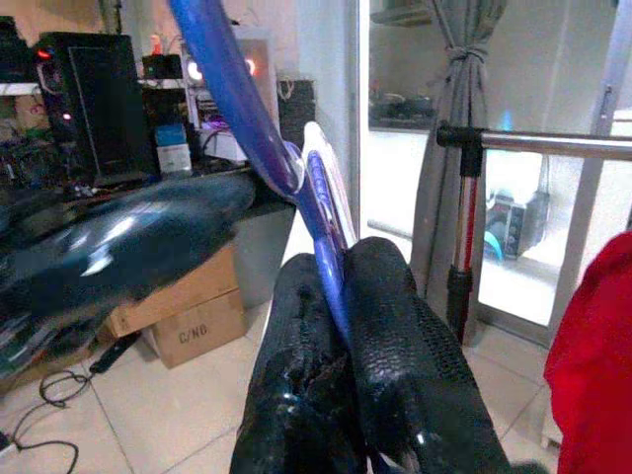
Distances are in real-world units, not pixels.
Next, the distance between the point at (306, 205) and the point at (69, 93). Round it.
I get 48 in.

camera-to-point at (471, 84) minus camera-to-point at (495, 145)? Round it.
It's 28 in deeper.

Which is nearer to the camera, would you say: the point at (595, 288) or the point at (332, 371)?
Closer: the point at (332, 371)

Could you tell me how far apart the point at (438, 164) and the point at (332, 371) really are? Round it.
About 52 in apart.

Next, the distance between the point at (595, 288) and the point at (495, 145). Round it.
Around 9 in, point to point.

